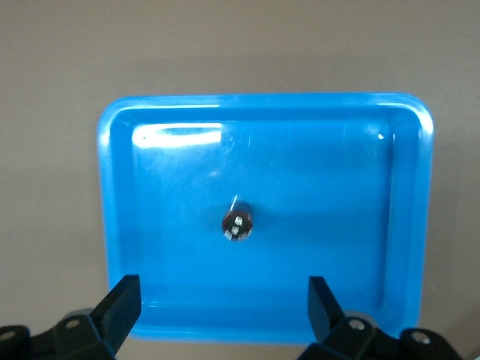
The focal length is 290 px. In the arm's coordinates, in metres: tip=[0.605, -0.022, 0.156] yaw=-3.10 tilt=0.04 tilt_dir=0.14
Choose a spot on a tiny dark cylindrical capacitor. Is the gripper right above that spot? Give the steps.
Tiny dark cylindrical capacitor: at (237, 224)
Spot straight below the gripper: (236, 237)
Offset right in the picture ≈ 0.000 m
Offset up in the picture ≈ 0.012 m
Picture right, in the arm's axes = (cos(yaw), sin(yaw)) = (cos(-3.10), sin(-3.10)) = (-0.999, -0.042)
Picture up, in the arm's axes = (-sin(yaw), cos(yaw)) = (0.042, -0.999)
Move = offset right × picture right + offset up × picture up = 0.000 × (-0.999, -0.042) + 0.012 × (0.042, -0.999) = (0.001, -0.012) m
Goal = tip + move = (0.605, -0.022) + (0.001, -0.012) = (0.606, -0.034) m
Distance to move = √(0.001² + (-0.012)²) = 0.012 m
Lined up (within 0.02 m)? 0.012 < 0.02, so yes
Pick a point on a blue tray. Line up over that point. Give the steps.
Blue tray: at (328, 169)
Spot straight below the gripper: (236, 237)
Offset right in the picture ≈ 0.099 m
Offset up in the picture ≈ 0.062 m
Picture right, in the arm's axes = (cos(yaw), sin(yaw)) = (cos(-3.10), sin(-3.10)) = (-0.999, -0.042)
Picture up, in the arm's axes = (-sin(yaw), cos(yaw)) = (0.042, -0.999)
Move = offset right × picture right + offset up × picture up = 0.099 × (-0.999, -0.042) + 0.062 × (0.042, -0.999) = (-0.096, -0.066) m
Goal = tip + move = (0.605, -0.022) + (-0.096, -0.066) = (0.509, -0.088) m
Distance to move = √((-0.096)² + (-0.066)²) = 0.116 m
Lined up before moving (within 0.02 m)? 0.116 ≥ 0.02, so no
